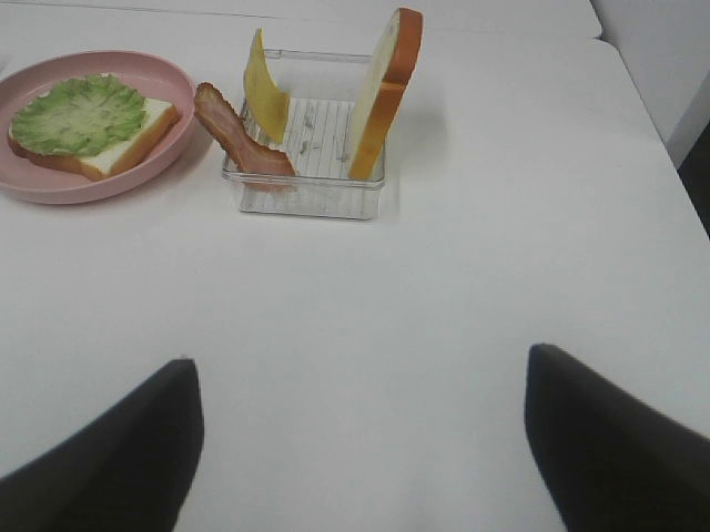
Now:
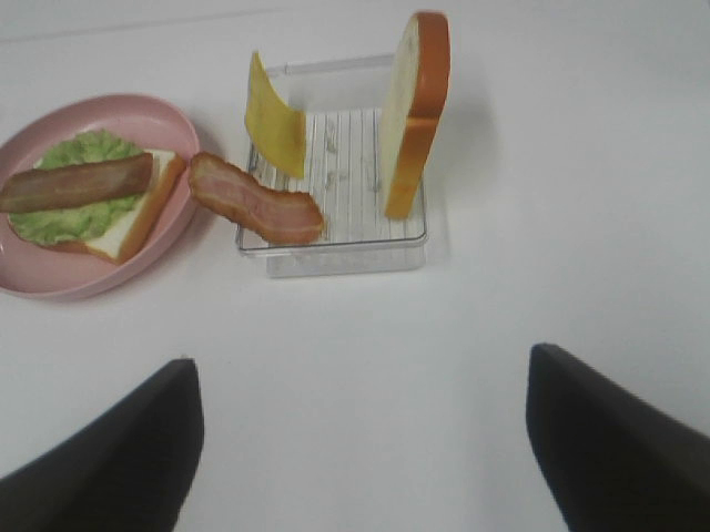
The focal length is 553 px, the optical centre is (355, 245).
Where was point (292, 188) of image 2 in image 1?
[271, 147]
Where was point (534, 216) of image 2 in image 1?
[470, 194]
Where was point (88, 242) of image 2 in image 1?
[83, 158]
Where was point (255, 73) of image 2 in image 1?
[255, 49]
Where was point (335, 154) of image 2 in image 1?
[312, 130]
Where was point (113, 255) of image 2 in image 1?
[105, 172]
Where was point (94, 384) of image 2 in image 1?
[69, 273]
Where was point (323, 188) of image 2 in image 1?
[298, 153]
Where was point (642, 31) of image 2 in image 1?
[570, 81]
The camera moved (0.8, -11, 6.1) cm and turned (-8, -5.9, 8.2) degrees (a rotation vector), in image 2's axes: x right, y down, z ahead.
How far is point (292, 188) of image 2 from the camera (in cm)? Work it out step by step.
In image 1: (271, 147)
Lens distortion: small
Corrected for the turn = (271, 147) rotated by (8, 5.9, -8.2) degrees = (308, 76)
Disparity in y = 76 - 188 = -112 px
Pixels from centre = 76 - 245 = -169 px
Depth = (focal length * move down - pixels from centre * move ahead) / disparity = (553 * (-11) - (-169) * 6.1) / (-112) = (-6083 - (-1030.9)) / (-112) = -5052.1 / (-112) = 45.1 cm
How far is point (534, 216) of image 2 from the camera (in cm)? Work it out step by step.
In image 1: (470, 194)
Lens distortion: small
Corrected for the turn = (470, 194) rotated by (8, 5.9, -8.2) degrees = (520, 91)
Disparity in y = 91 - 216 = -125 px
Pixels from centre = 91 - 245 = -154 px
Depth = (focal length * move down - pixels from centre * move ahead) / disparity = (553 * (-11) - (-154) * 6.1) / (-125) = (-6083 - (-939.4)) / (-125) = -5143.6 / (-125) = 41.1 cm
